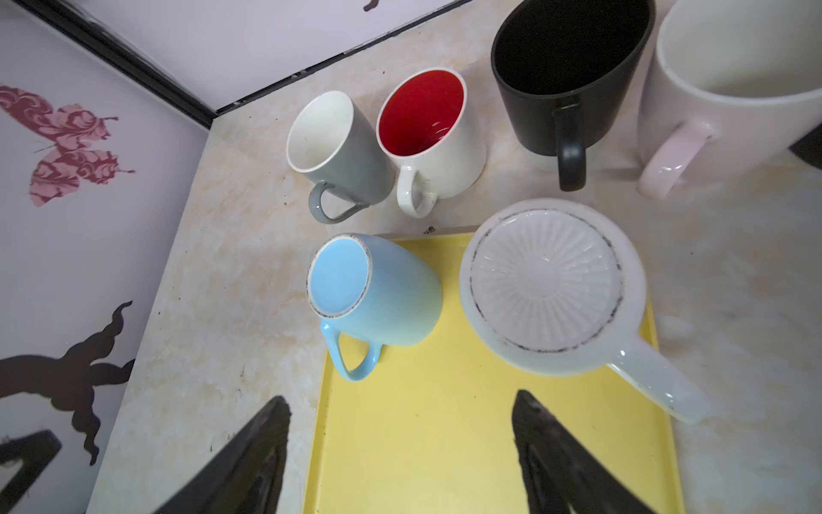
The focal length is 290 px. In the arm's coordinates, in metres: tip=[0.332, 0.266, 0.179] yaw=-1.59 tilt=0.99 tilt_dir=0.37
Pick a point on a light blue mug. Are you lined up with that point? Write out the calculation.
Light blue mug: pixel (375, 291)
Spot straight below the gripper: (499, 391)
Error right in the picture ≈ -0.051 m
Error up in the picture ≈ 0.058 m
Picture right, in the arm's axes = (cos(yaw), sin(yaw)) = (cos(-1.59), sin(-1.59)) = (-0.019, -1.000)
Picture up, in the arm's axes = (-sin(yaw), cos(yaw)) = (1.000, -0.019)
Move = error right × picture right + error up × picture up = -0.051 × (-0.019, -1.000) + 0.058 × (1.000, -0.019) = (0.059, 0.050) m
Target = tip + move = (0.332, 0.266) + (0.059, 0.050) = (0.391, 0.316) m
Distance to move = √(0.059² + 0.050²) = 0.077 m
Lined up (within 0.02 m)? 0.077 ≥ 0.02, so no
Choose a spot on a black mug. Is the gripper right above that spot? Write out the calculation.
Black mug: pixel (566, 49)
Spot straight below the gripper: (499, 391)
Error right in the picture ≈ 0.095 m
Error up in the picture ≈ 0.223 m
Picture right, in the arm's axes = (cos(yaw), sin(yaw)) = (cos(-1.59), sin(-1.59)) = (-0.019, -1.000)
Picture up, in the arm's axes = (-sin(yaw), cos(yaw)) = (1.000, -0.019)
Move = error right × picture right + error up × picture up = 0.095 × (-0.019, -1.000) + 0.223 × (1.000, -0.019) = (0.221, -0.099) m
Target = tip + move = (0.332, 0.266) + (0.221, -0.099) = (0.553, 0.167) m
Distance to move = √(0.221² + (-0.099)²) = 0.242 m
Lined up (within 0.02 m)? 0.242 ≥ 0.02, so no
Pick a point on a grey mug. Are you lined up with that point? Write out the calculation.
Grey mug: pixel (346, 166)
Spot straight below the gripper: (499, 391)
Error right in the picture ≈ -0.092 m
Error up in the picture ≈ 0.175 m
Picture right, in the arm's axes = (cos(yaw), sin(yaw)) = (cos(-1.59), sin(-1.59)) = (-0.019, -1.000)
Picture up, in the arm's axes = (-sin(yaw), cos(yaw)) = (1.000, -0.019)
Move = error right × picture right + error up × picture up = -0.092 × (-0.019, -1.000) + 0.175 × (1.000, -0.019) = (0.177, 0.089) m
Target = tip + move = (0.332, 0.266) + (0.177, 0.089) = (0.509, 0.355) m
Distance to move = √(0.177² + 0.089²) = 0.198 m
Lined up (within 0.02 m)? 0.198 ≥ 0.02, so no
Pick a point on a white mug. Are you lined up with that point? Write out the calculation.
White mug: pixel (446, 174)
Spot straight below the gripper: (499, 391)
Error right in the picture ≈ -0.012 m
Error up in the picture ≈ 0.165 m
Picture right, in the arm's axes = (cos(yaw), sin(yaw)) = (cos(-1.59), sin(-1.59)) = (-0.019, -1.000)
Picture up, in the arm's axes = (-sin(yaw), cos(yaw)) = (1.000, -0.019)
Move = error right × picture right + error up × picture up = -0.012 × (-0.019, -1.000) + 0.165 × (1.000, -0.019) = (0.165, 0.009) m
Target = tip + move = (0.332, 0.266) + (0.165, 0.009) = (0.497, 0.275) m
Distance to move = √(0.165² + 0.009²) = 0.165 m
Lined up (within 0.02 m)? 0.165 ≥ 0.02, so no
